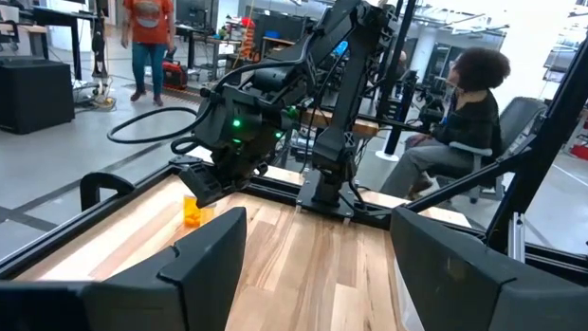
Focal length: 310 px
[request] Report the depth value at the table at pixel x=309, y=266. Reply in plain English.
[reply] The z-distance from the camera to the table at pixel x=309, y=266 is 0.52 m.
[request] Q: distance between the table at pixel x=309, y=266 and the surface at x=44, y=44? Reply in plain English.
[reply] The distance from the table at pixel x=309, y=266 to the surface at x=44, y=44 is 4.08 m.
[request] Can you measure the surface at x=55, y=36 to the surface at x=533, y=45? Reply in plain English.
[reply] Between the surface at x=55, y=36 and the surface at x=533, y=45, the distance is 6.04 m.
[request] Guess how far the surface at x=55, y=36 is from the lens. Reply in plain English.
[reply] From the viewpoint of this photo, the surface at x=55, y=36 is 3.64 m away.
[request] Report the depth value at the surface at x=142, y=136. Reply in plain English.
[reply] The surface at x=142, y=136 is at a depth of 3.11 m.
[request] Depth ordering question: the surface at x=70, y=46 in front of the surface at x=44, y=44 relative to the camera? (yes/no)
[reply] no
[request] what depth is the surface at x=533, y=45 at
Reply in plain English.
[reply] The distance from the camera to the surface at x=533, y=45 is 4.05 m.
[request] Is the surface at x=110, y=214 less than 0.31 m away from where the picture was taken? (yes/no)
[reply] no
